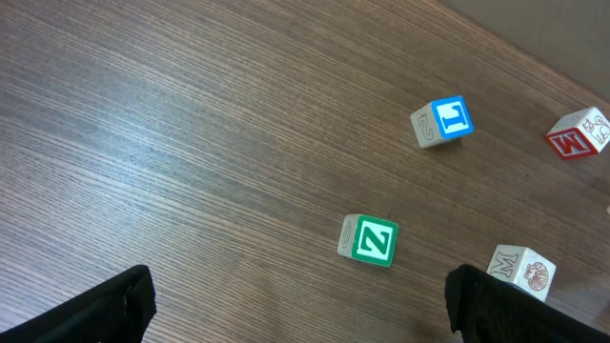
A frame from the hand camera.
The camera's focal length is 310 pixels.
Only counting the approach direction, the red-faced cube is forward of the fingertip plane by 18.3 centimetres.
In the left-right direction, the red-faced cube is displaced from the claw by 23.7 centimetres right.
